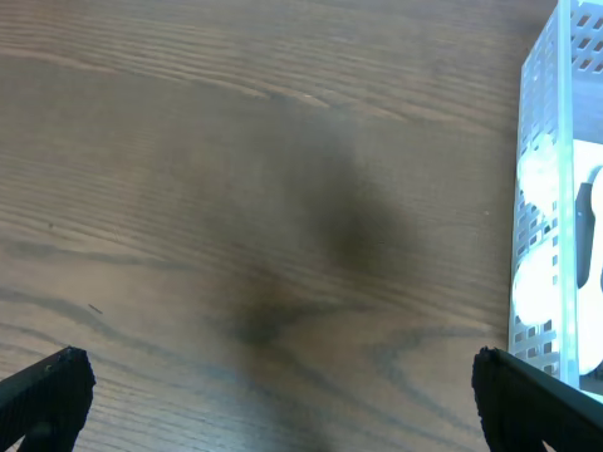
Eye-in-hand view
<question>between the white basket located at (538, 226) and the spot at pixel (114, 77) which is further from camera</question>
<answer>The spot at pixel (114, 77).</answer>
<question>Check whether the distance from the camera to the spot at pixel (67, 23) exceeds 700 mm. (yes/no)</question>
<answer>No.</answer>
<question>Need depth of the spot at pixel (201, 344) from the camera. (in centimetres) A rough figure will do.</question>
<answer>30 cm.</answer>
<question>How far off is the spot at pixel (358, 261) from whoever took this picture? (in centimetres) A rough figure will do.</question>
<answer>32 cm.</answer>
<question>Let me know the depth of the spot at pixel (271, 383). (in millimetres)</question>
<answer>286 mm.</answer>
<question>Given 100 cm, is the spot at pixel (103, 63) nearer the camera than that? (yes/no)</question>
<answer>Yes.</answer>
